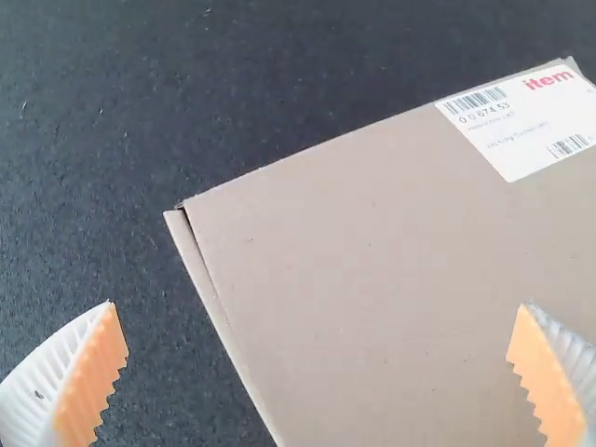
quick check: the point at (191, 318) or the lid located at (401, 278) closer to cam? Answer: The lid located at (401, 278).
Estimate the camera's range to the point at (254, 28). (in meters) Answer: 0.269 m.
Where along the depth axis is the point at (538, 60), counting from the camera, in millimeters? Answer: 282 mm.
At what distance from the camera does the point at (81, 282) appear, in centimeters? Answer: 23.6 cm.
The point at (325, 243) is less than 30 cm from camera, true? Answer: Yes.
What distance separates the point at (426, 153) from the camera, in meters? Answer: 0.166 m.
